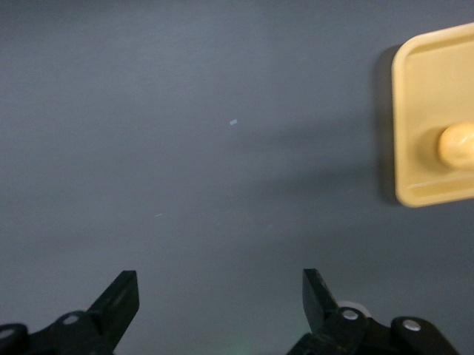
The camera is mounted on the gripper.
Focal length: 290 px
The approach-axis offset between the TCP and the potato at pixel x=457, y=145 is 26.7 centimeters.
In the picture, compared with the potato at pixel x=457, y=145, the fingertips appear lower.
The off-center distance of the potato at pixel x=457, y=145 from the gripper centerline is 33.3 centimeters to the right.
